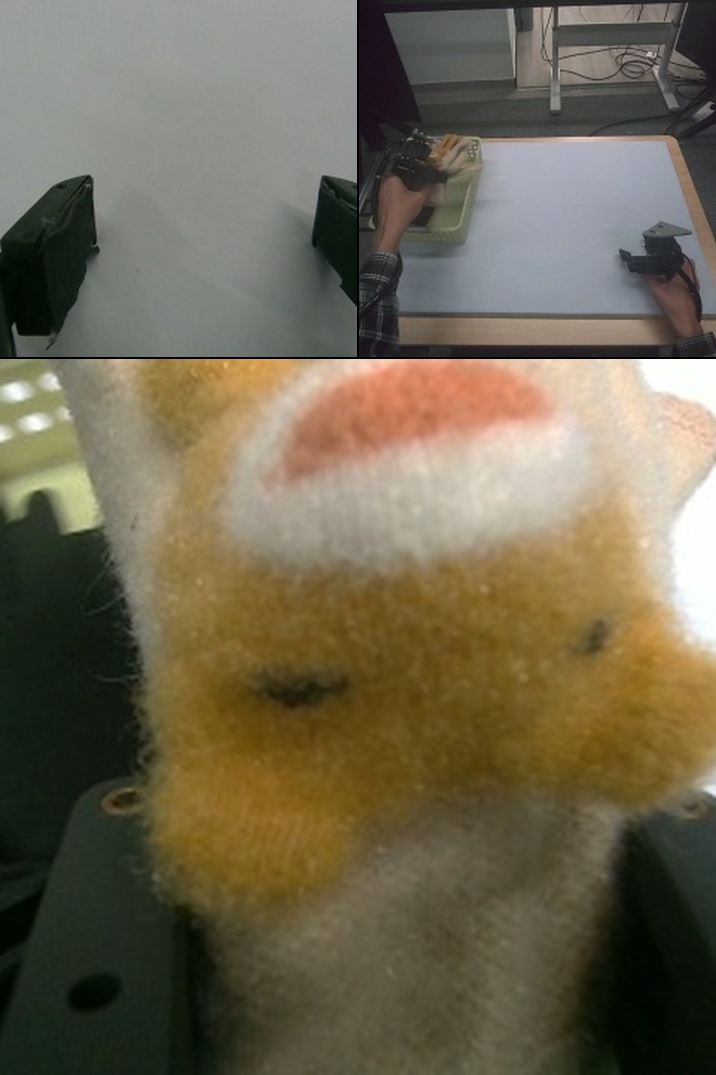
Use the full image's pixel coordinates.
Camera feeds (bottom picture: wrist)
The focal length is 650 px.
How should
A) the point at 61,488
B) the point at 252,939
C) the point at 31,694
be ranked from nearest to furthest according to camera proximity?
the point at 252,939, the point at 31,694, the point at 61,488

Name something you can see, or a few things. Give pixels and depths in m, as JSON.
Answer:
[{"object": "black glove", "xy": [8, 685], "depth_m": 0.202}]

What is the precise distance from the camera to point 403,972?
66 mm

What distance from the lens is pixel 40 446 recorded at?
24.2cm

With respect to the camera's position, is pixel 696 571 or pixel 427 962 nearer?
pixel 427 962

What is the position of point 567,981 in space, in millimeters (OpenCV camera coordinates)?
(23, 29, 72)

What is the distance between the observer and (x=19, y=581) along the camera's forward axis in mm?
212

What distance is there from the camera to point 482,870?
64 millimetres

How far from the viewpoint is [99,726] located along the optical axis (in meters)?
0.199

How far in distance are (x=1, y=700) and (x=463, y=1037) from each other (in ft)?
0.610

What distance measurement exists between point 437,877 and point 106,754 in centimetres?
15.9

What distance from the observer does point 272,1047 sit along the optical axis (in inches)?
2.70

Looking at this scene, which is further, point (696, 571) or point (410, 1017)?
point (696, 571)

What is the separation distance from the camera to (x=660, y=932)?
2.65 inches

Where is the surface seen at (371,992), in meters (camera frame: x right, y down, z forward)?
(0.001, 0.028, 0.067)

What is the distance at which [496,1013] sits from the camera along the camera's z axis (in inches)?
2.74

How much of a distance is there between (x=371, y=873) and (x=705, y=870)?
3.5 centimetres
